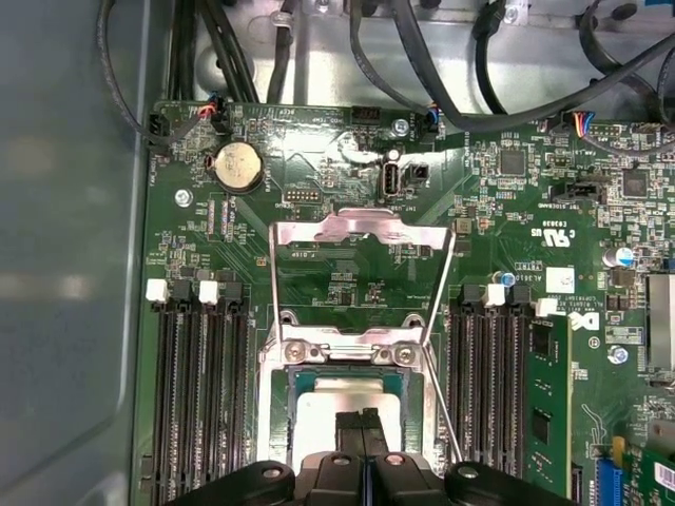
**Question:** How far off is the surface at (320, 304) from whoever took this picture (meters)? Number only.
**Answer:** 0.182

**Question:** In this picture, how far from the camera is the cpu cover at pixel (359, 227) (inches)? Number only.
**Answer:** 5.3

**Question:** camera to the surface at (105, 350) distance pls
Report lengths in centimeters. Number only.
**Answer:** 15.7

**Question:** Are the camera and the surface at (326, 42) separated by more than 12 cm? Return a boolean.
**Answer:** true

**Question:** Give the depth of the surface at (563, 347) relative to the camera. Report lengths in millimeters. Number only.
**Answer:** 155

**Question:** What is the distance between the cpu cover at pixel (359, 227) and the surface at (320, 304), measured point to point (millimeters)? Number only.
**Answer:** 57

